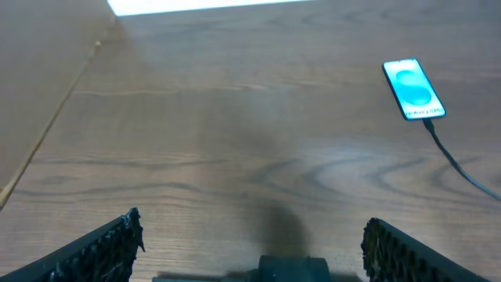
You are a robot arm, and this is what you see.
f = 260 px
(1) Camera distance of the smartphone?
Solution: 504 mm
